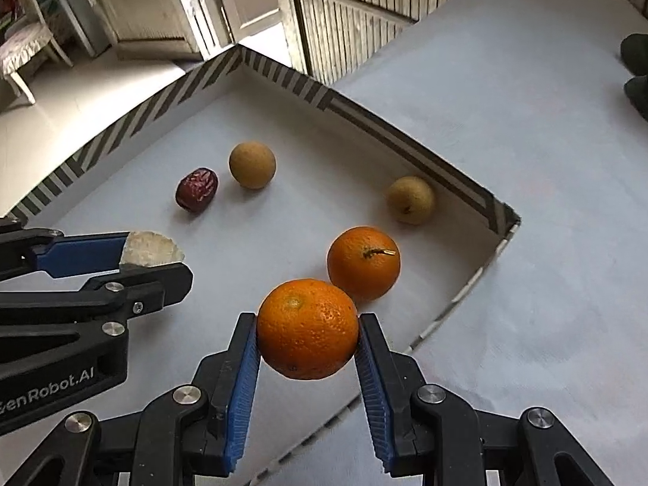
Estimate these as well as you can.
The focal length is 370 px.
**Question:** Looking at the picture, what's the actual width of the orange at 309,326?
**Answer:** 3.2 centimeters.

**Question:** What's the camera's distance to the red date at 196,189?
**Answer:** 20.1 centimeters.

